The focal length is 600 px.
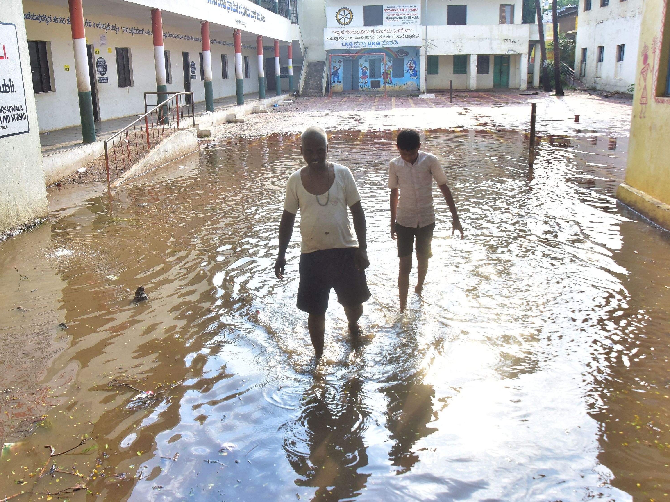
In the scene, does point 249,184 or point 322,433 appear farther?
point 249,184

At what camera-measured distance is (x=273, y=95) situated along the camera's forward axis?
36320 mm

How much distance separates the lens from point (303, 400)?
3.82 metres

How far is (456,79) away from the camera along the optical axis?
4089cm

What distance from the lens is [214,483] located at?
3.05 meters

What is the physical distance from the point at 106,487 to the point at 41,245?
5.03 m

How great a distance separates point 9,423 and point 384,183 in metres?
8.17

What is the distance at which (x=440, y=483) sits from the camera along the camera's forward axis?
3.05 meters

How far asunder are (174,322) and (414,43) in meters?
35.3

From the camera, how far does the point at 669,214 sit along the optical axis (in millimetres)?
7566

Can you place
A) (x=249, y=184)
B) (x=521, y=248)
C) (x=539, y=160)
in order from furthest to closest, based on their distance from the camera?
(x=539, y=160) > (x=249, y=184) > (x=521, y=248)

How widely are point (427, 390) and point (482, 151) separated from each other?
446 inches

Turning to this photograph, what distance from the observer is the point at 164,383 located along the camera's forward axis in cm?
401

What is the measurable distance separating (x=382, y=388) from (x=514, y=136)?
1468 centimetres

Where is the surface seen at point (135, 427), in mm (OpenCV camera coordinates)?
(-1172, 1038, 3495)

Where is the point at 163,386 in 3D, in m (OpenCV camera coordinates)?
(-1.14, 0.90, 3.97)

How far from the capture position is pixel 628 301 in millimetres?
5303

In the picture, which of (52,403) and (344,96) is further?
(344,96)

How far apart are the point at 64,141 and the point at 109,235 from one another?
703 cm

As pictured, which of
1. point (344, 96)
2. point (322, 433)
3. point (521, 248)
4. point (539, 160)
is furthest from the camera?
point (344, 96)

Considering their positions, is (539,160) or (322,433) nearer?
(322,433)

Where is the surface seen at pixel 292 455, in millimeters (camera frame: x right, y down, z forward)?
(-234, 1115, 3280)

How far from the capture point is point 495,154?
1393 cm
